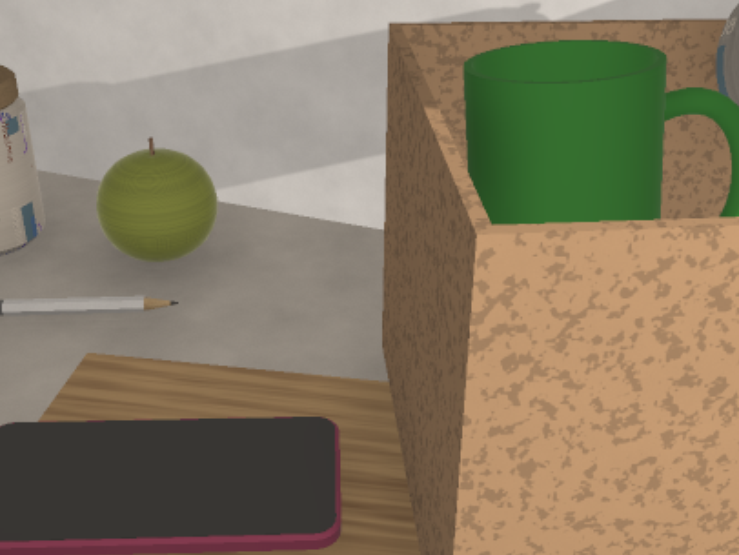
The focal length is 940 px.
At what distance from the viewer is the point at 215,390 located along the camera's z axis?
0.457 metres

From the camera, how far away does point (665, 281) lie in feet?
0.809

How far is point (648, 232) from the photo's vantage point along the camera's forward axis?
0.239 meters

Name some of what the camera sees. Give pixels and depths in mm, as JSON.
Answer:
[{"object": "pencil", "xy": [73, 306], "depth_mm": 510}, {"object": "phone", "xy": [150, 488], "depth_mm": 387}]

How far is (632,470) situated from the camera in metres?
0.280

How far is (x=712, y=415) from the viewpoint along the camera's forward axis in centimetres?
27.2

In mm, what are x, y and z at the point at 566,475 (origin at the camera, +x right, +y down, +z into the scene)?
(58, 58, 278)

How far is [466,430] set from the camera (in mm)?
266

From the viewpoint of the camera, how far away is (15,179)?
55.2cm

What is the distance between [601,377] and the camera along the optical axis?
0.261 metres

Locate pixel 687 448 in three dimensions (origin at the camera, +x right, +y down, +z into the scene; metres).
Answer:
(0.094, 0.050, 0.277)
